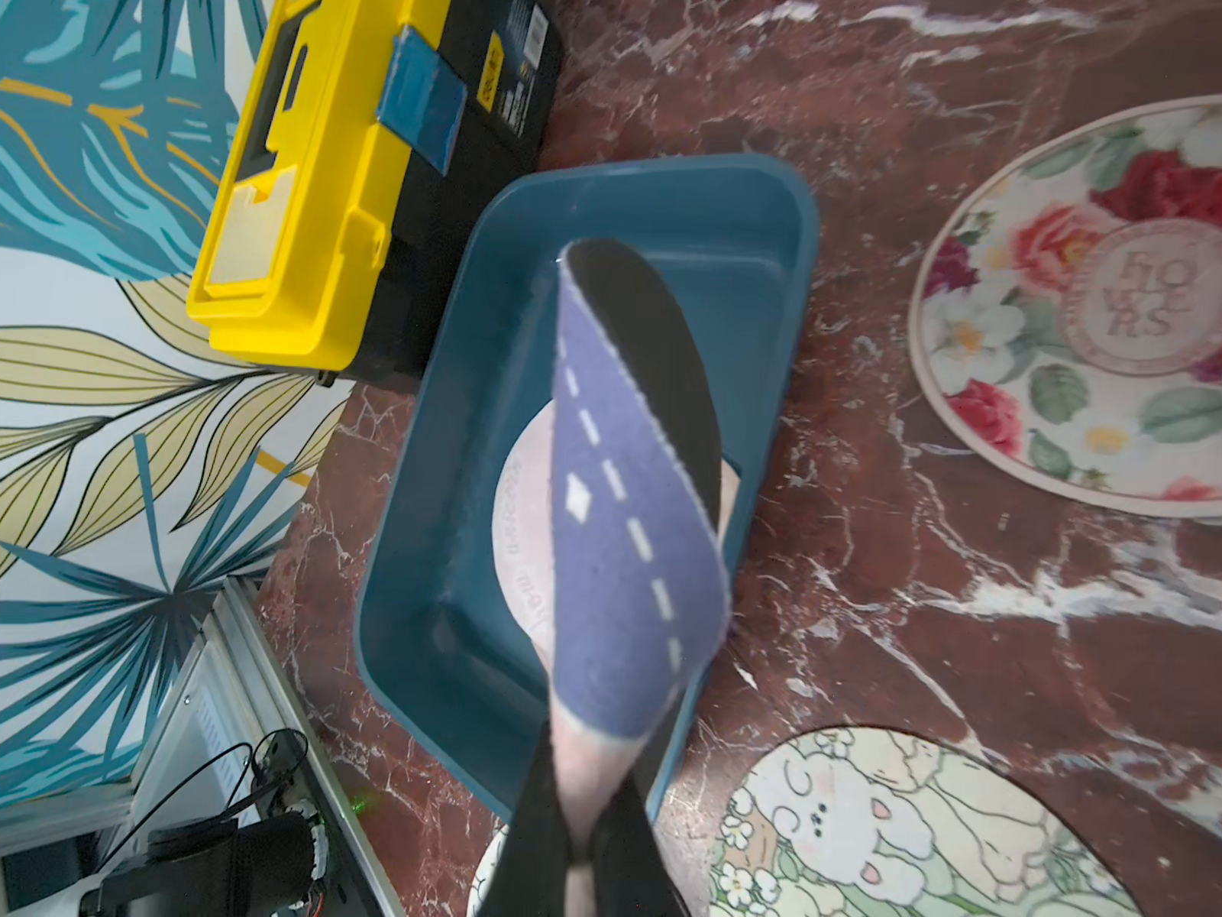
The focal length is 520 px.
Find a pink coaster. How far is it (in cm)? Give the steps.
Pixel: (1114, 319)
Endpoints: (1115, 115), (1115, 507)
Size in pixels = 507 - 115 = 392 px
Real size ≈ 17.5 cm
Distance = focal length × real size / size in pixels = 520 × 17.5 / 392 = 23.2 cm
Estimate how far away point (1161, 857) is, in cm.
19.6
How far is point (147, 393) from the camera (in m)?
0.490
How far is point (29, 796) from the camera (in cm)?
57.7
